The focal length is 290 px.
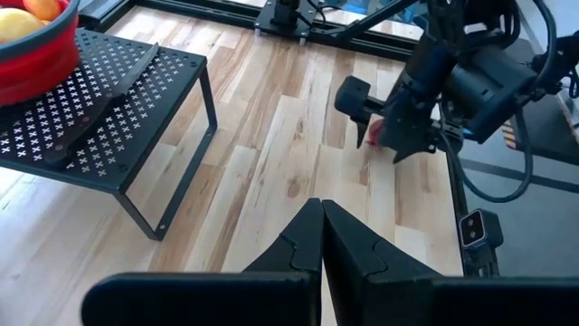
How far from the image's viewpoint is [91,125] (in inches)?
11.55

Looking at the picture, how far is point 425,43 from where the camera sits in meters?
0.334

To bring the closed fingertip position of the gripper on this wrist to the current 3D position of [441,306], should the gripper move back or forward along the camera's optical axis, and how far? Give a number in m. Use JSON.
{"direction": "back", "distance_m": 0.075}

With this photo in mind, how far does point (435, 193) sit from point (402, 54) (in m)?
0.366

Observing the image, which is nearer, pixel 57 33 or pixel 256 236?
pixel 57 33

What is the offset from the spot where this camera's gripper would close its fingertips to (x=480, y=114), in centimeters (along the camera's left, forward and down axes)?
(-18.6, 19.2, -7.2)

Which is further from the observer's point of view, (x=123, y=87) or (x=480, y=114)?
(x=123, y=87)

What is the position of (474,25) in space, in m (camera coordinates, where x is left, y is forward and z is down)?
(-0.190, 0.301, -0.145)

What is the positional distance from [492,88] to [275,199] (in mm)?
296

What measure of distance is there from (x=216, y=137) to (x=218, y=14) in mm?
377

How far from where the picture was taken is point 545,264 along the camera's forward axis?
4.576 feet

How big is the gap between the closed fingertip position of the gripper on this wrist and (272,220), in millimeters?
311

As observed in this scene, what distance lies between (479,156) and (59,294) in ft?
6.633

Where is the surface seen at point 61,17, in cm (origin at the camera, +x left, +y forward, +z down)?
(21.8, 27.5, -14.0)

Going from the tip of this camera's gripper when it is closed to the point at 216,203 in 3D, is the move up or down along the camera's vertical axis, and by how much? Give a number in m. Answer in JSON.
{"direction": "down", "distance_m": 0.035}

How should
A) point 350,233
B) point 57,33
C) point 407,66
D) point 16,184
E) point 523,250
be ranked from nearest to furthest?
1. point 350,233
2. point 57,33
3. point 407,66
4. point 16,184
5. point 523,250

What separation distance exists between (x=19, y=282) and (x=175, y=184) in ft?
0.659

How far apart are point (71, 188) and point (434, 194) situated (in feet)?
1.775

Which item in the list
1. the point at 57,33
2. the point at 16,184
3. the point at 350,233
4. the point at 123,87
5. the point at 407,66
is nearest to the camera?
the point at 350,233

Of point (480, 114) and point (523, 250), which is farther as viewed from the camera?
point (523, 250)

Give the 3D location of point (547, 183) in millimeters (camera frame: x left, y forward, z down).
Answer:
(-1505, 1701, 106)

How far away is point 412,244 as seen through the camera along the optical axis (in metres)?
0.413

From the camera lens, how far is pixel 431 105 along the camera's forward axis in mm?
366

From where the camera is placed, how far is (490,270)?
36.8cm

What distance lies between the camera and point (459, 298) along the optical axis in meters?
0.034

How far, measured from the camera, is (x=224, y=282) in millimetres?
34

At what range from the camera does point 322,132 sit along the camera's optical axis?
522 mm
